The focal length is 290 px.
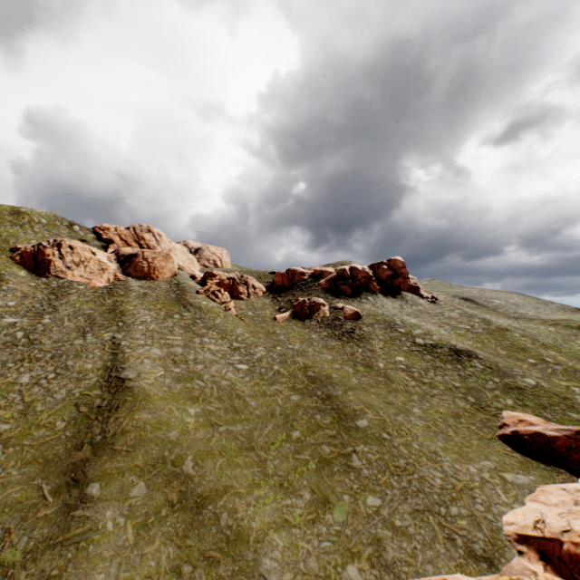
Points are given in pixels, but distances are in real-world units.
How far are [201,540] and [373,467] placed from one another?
12.9m

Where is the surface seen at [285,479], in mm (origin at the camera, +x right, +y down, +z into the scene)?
(-368, 14014, 21406)

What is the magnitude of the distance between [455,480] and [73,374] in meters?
34.8

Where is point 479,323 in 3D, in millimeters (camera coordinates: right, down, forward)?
(33266, 5796, 50812)

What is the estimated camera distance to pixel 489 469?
2319cm

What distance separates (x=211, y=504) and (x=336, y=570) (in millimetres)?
8359

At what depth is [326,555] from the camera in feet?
55.5

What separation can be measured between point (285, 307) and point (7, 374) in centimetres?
3736

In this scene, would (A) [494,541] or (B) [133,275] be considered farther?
(B) [133,275]

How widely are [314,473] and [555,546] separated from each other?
47.3ft

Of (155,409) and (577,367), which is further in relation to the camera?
(577,367)

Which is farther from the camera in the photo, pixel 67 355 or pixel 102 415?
pixel 67 355

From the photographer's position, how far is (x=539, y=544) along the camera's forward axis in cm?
1706

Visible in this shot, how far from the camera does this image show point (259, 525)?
18031mm

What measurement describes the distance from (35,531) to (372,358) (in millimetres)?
33943

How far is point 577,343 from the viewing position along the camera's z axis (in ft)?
151

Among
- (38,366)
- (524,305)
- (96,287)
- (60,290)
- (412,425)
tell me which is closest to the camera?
(412,425)

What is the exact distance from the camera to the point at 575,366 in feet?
125

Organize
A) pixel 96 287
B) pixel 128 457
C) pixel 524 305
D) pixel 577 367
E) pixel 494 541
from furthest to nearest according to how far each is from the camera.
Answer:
pixel 524 305 → pixel 96 287 → pixel 577 367 → pixel 128 457 → pixel 494 541

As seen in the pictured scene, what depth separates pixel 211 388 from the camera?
29.8 metres

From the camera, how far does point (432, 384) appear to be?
112ft

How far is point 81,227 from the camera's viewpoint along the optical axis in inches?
2665

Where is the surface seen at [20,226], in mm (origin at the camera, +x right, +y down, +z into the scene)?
(-52847, -12523, 56844)
